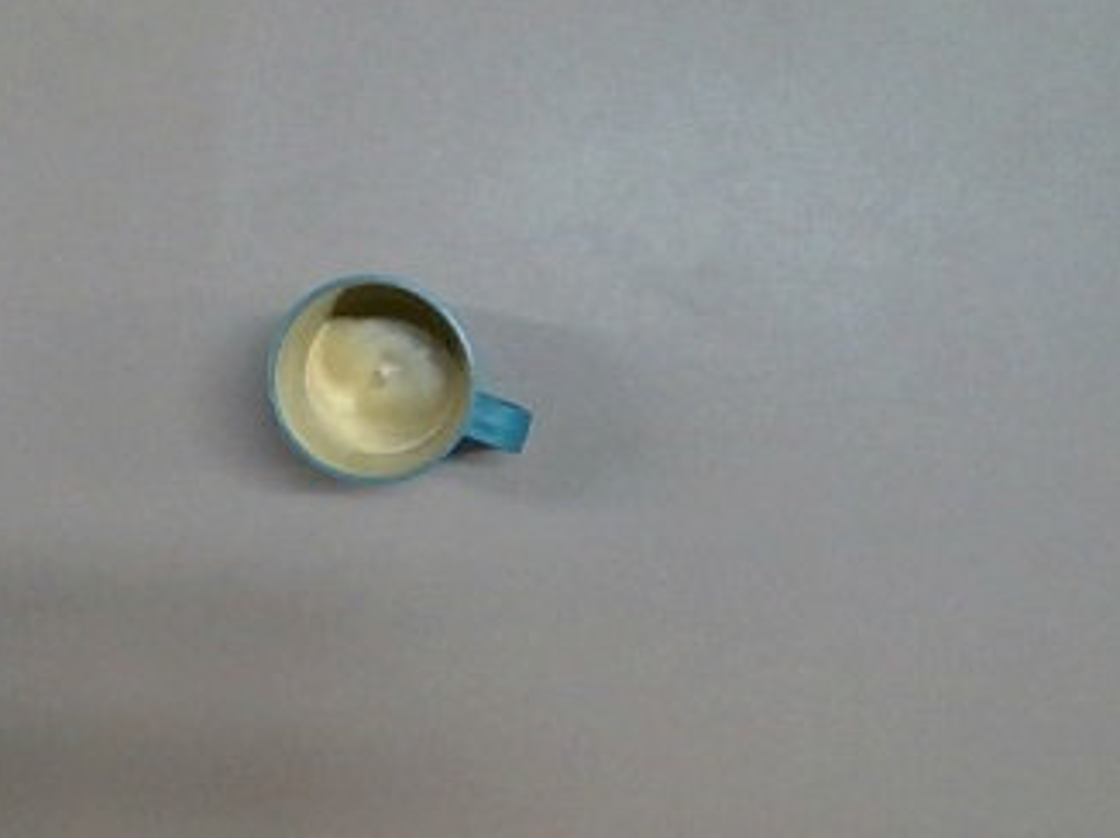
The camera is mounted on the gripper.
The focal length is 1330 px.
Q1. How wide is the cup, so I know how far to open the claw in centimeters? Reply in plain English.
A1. To fit around the cup, the fingers should spread 9.1 cm.

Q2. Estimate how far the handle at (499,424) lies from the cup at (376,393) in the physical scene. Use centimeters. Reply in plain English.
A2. The straight-line distance between the cup at (376,393) and the handle at (499,424) is 6.8 cm.

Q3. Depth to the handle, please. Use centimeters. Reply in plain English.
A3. The range from the camera to the handle is 58.3 cm.

